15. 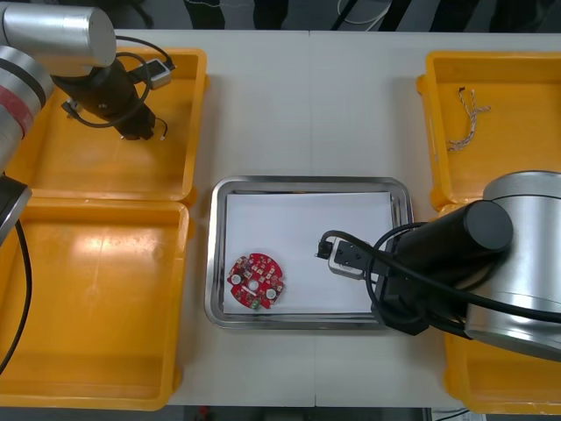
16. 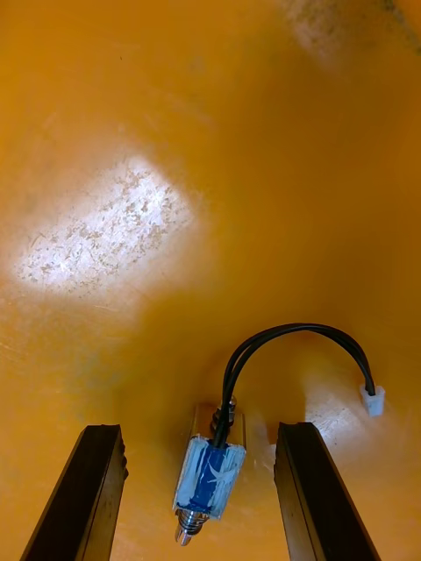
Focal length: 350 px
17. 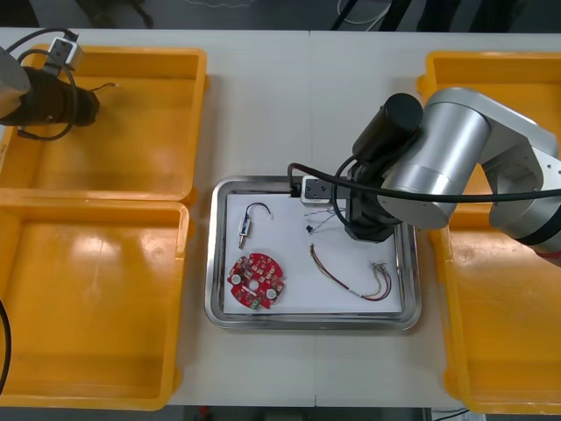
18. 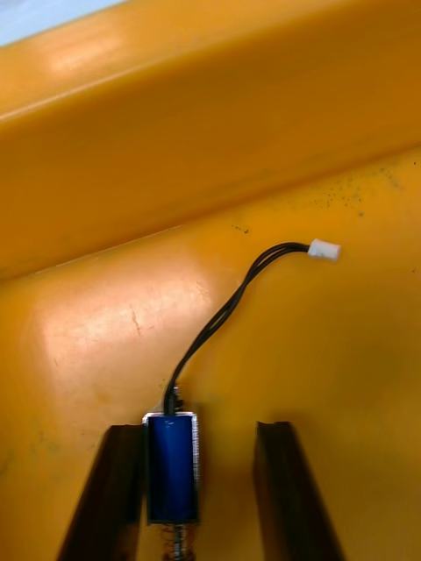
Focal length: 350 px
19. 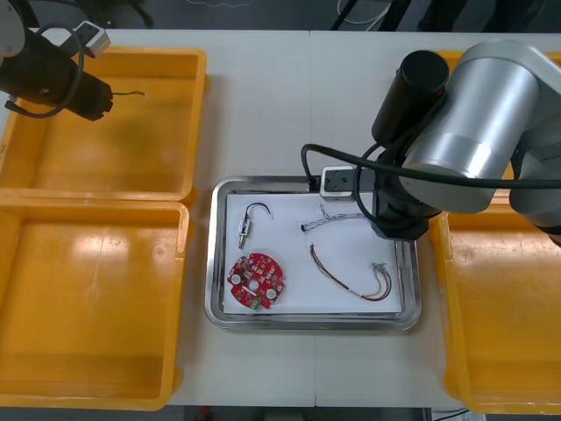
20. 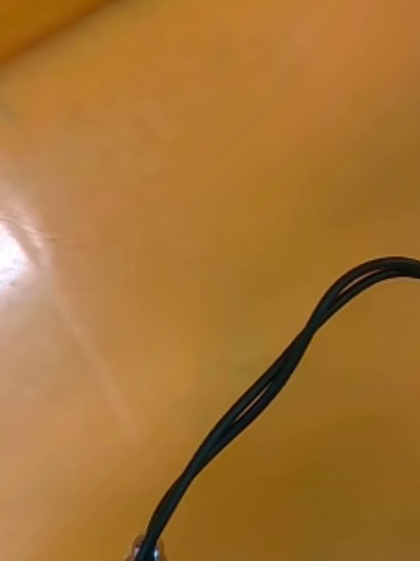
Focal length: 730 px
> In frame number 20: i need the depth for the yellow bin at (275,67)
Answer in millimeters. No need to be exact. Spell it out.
one hundred sixty-three millimetres
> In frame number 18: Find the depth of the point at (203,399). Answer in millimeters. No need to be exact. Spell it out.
one hundred ten millimetres
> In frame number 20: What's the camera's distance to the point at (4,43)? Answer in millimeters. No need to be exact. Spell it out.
one hundred forty-nine millimetres
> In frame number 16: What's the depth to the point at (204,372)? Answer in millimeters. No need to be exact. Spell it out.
one hundred four millimetres
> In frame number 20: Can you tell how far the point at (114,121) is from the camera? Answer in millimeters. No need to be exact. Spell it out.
one hundred sixty millimetres
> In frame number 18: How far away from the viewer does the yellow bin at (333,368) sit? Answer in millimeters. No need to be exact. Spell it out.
one hundred seven millimetres
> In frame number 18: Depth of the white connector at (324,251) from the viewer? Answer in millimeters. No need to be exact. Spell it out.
one hundred twelve millimetres
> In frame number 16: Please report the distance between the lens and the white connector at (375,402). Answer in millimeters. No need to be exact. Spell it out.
ninety-seven millimetres
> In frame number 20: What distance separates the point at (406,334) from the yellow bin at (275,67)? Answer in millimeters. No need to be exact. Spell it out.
sixty-six millimetres
